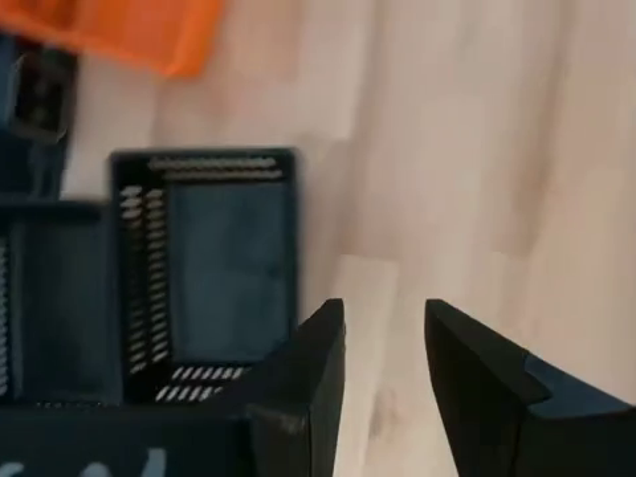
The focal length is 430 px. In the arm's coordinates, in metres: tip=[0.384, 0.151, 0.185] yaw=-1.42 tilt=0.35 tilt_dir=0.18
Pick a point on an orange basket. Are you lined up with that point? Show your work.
Orange basket: at (154, 33)
Going straight down, the gripper lands at: (367, 263)
Error right in the picture ≈ -0.147 m
Error up in the picture ≈ 0.159 m
Picture right, in the arm's axes = (cos(yaw), sin(yaw)) = (cos(-1.42), sin(-1.42)) = (0.150, -0.989)
Picture up, in the arm's axes = (-sin(yaw), cos(yaw)) = (0.989, 0.150)
Move = error right × picture right + error up × picture up = -0.147 × (0.150, -0.989) + 0.159 × (0.989, 0.150) = (0.135, 0.169) m
New position = tip + move = (0.384, 0.151) + (0.135, 0.169) = (0.519, 0.320) m
Length of the move = √(0.135² + 0.169²) = 0.216 m
Lined up (within 0.02 m)? 0.216 ≥ 0.02, so no
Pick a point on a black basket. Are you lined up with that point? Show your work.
Black basket: at (203, 200)
Going straight down, the gripper lands at: (367, 263)
Error right in the picture ≈ -0.115 m
Error up in the picture ≈ 0.045 m
Picture right, in the arm's axes = (cos(yaw), sin(yaw)) = (cos(-1.42), sin(-1.42)) = (0.150, -0.989)
Picture up, in the arm's axes = (-sin(yaw), cos(yaw)) = (0.989, 0.150)
Move = error right × picture right + error up × picture up = -0.115 × (0.150, -0.989) + 0.045 × (0.989, 0.150) = (0.027, 0.120) m
New position = tip + move = (0.384, 0.151) + (0.027, 0.120) = (0.411, 0.271) m
Length of the move = √(0.027² + 0.120²) = 0.123 m
Lined up (within 0.02 m)? 0.123 ≥ 0.02, so no
